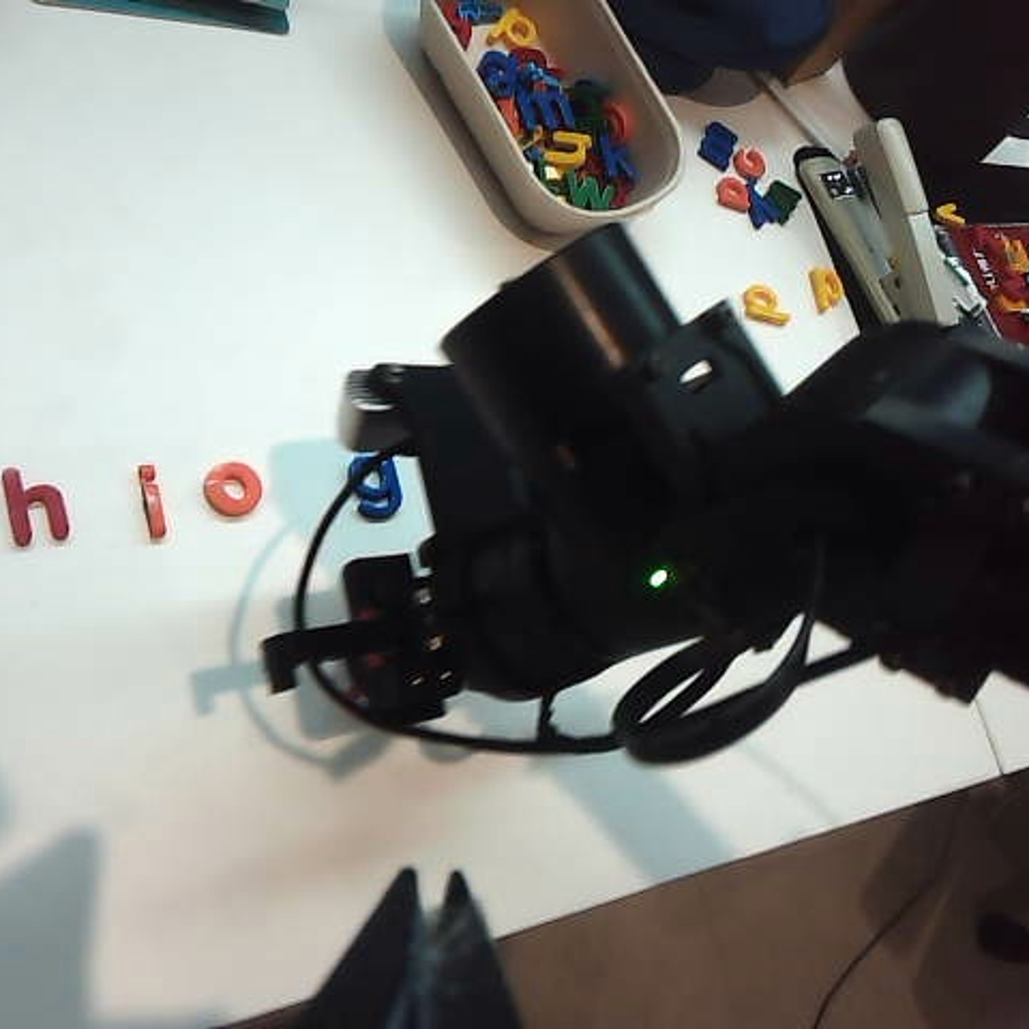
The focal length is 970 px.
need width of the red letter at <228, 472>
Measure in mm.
around 24 millimetres
